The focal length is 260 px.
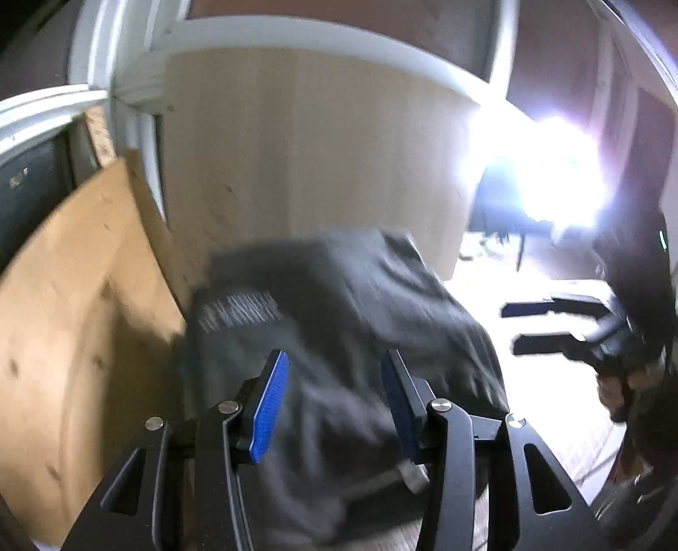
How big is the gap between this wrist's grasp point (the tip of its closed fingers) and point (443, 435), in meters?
0.078

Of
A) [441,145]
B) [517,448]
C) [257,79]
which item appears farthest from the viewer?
[441,145]

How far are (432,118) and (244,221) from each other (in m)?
0.368

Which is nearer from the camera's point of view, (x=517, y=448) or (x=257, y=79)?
(x=517, y=448)

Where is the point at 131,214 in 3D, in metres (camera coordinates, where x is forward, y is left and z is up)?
(0.271, 0.282, 0.098)

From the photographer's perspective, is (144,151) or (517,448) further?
(144,151)

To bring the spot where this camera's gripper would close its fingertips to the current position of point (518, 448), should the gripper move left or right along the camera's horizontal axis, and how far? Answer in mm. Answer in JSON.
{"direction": "right", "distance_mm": 47}

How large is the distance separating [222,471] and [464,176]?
1.760 ft

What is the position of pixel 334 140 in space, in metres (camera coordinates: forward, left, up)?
(0.359, 0.002, 0.223)

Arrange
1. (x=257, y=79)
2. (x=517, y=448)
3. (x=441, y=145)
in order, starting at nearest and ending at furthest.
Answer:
(x=517, y=448)
(x=257, y=79)
(x=441, y=145)

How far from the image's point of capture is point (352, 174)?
395 millimetres

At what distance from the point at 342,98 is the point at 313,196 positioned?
0.555 ft

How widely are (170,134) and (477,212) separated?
2.441 ft

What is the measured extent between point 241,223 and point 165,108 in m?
0.241

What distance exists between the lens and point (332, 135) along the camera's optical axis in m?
0.354

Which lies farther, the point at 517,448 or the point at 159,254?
the point at 159,254

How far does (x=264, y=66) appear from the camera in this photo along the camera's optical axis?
0.268 metres

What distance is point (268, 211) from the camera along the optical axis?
1.320 ft

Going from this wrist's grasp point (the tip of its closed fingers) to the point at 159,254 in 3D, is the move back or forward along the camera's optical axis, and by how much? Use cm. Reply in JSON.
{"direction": "forward", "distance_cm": 22.7}

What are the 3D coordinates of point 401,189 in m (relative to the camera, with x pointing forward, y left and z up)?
(0.424, -0.115, 0.167)

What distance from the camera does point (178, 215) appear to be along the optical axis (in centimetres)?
37.0

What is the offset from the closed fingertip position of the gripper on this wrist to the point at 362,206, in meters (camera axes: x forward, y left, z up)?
(0.298, -0.045, 0.169)

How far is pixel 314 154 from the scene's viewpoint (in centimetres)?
36.6

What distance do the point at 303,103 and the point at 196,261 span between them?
12.62 inches

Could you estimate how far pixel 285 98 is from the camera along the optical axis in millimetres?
307

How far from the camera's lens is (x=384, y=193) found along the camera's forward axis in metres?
0.423

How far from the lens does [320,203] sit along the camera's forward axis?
1.354ft
